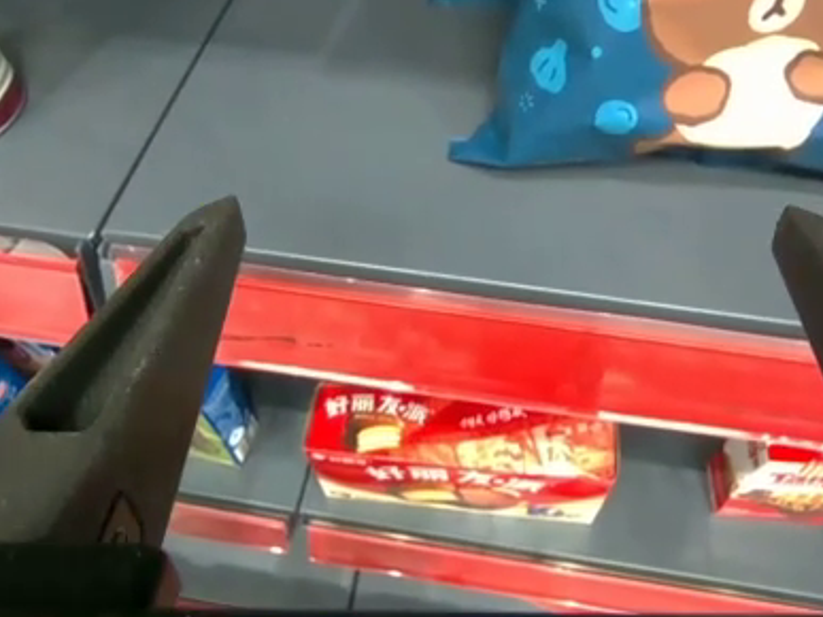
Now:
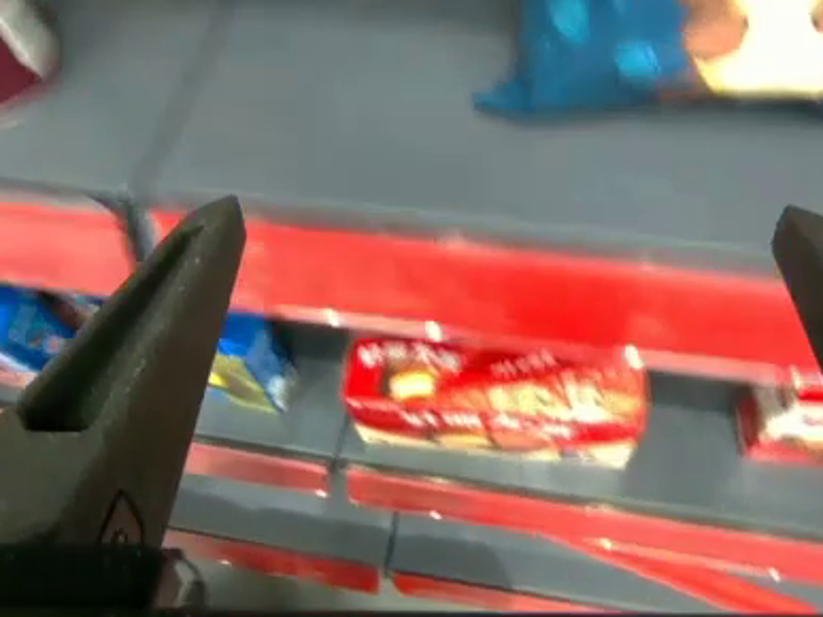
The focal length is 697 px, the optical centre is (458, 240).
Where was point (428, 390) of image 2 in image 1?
[394, 442]
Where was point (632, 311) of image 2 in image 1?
[604, 364]
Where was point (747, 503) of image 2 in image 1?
[718, 562]
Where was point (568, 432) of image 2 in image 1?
[537, 488]
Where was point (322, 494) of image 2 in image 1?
[278, 551]
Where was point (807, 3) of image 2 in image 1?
[782, 62]
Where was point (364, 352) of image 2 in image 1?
[330, 402]
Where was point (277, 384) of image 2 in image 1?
[238, 435]
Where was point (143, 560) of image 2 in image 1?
on the gripper
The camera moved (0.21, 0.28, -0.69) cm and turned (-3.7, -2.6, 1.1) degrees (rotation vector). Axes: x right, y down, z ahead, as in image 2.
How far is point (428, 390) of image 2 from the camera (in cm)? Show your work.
In image 1: (394, 442)
Lens distortion: small
With the camera's turn undone = (394, 442) rotated by (3.7, 2.6, -1.1) degrees = (430, 394)
Disparity in y = 394 - 390 = 4 px, too small to triangulate
Estimated depth ≈ 54.8 cm
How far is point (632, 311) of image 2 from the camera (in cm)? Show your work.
In image 1: (604, 364)
Lens distortion: small
With the camera's turn undone = (604, 364) rotated by (3.7, 2.6, -1.1) degrees = (638, 316)
Disparity in x = 638 - 632 = 6 px, too small to triangulate
Estimated depth ≈ 26.4 cm
